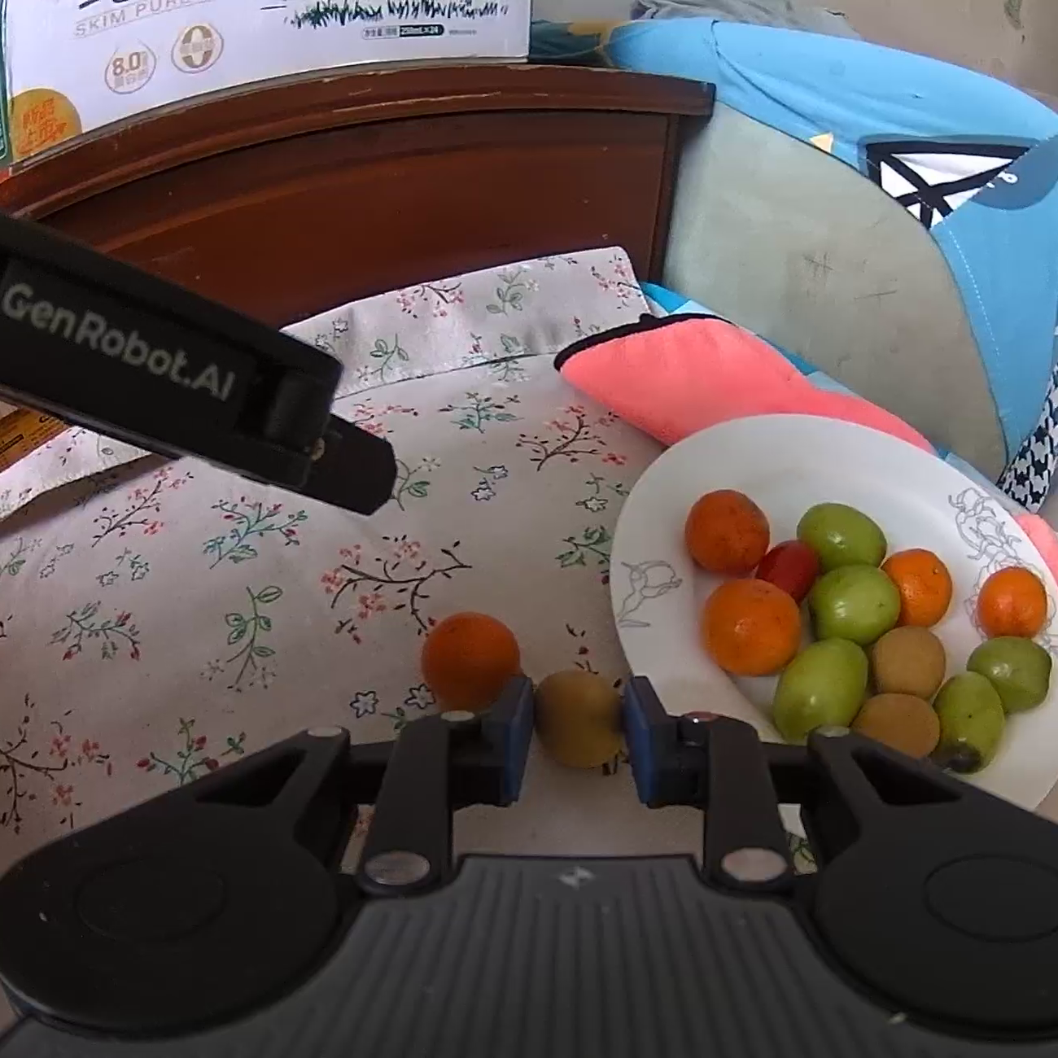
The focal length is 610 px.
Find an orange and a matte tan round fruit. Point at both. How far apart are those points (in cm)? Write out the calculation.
Orange: at (752, 618), depth ≈ 17.7 cm
Matte tan round fruit: at (575, 706), depth ≈ 13.4 cm
Gap across the image ≈ 5.5 cm
Depth gap = 17.7 − 13.4 = 4.3 cm
Distance = √(gap across the image² + depth gap²) = √(5.5² + 4.3²) = 7.0 cm
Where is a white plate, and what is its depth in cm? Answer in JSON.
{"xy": [793, 465], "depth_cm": 25.7}
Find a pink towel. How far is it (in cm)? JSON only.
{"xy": [675, 376], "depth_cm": 29.1}
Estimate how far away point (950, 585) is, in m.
0.193
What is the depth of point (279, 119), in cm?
21.9
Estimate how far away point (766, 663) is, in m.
0.175
